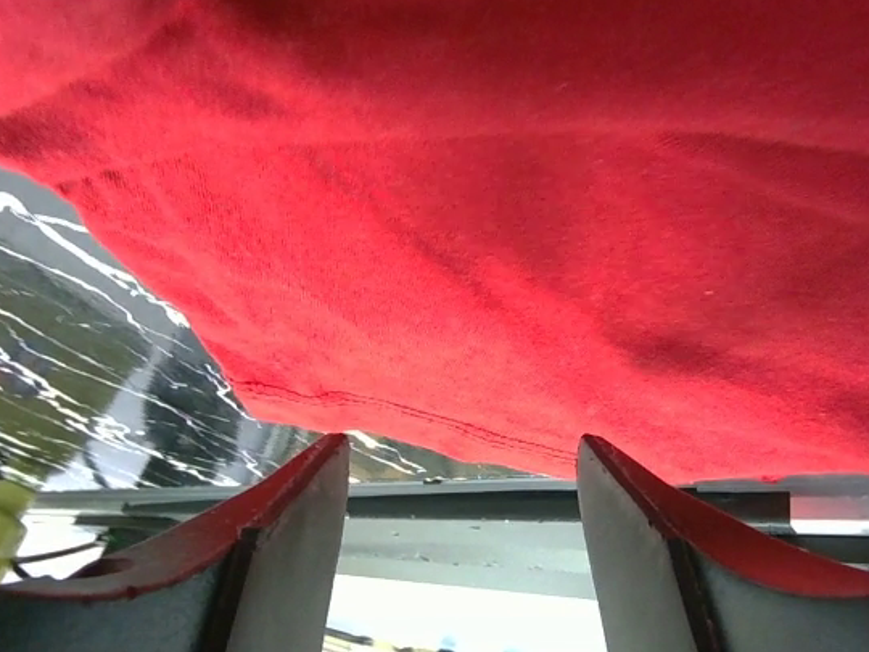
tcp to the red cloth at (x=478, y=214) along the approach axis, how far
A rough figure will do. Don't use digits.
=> nineteen millimetres
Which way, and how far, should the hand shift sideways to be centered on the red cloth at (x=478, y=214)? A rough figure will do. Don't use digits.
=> right by four millimetres
